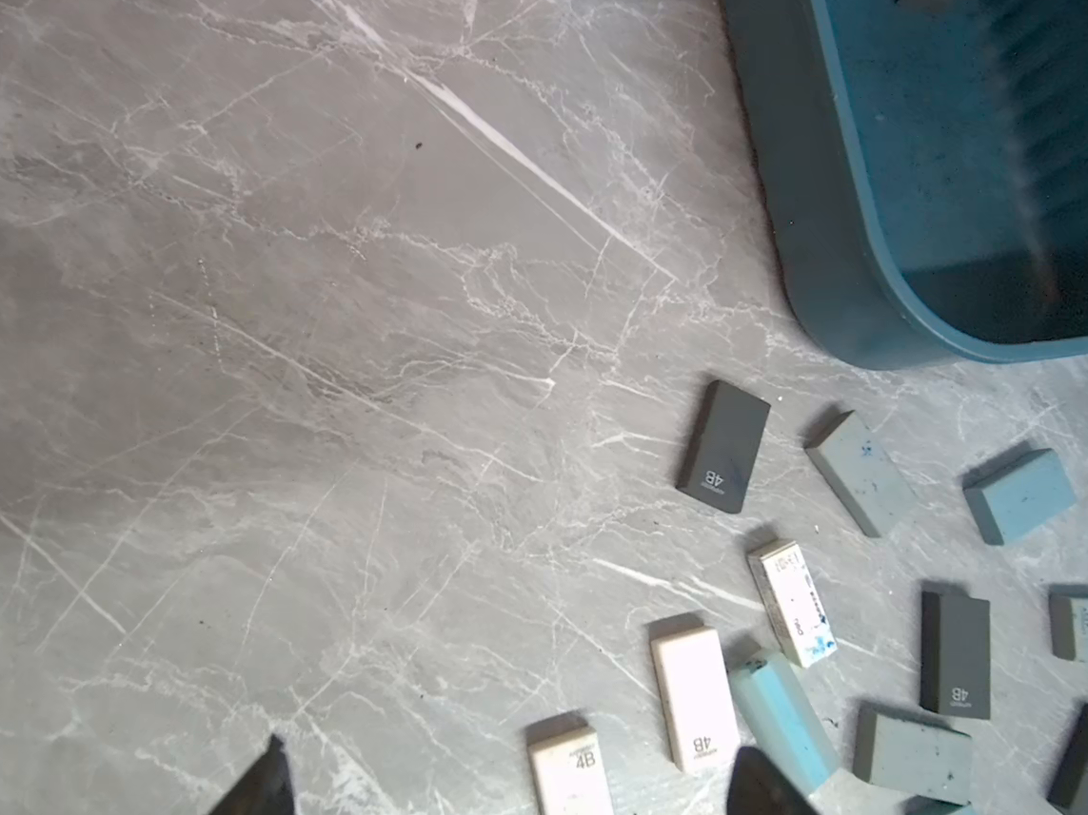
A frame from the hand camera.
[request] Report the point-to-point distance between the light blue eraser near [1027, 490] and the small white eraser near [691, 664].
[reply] 0.171 m
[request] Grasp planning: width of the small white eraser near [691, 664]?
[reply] 0.026 m
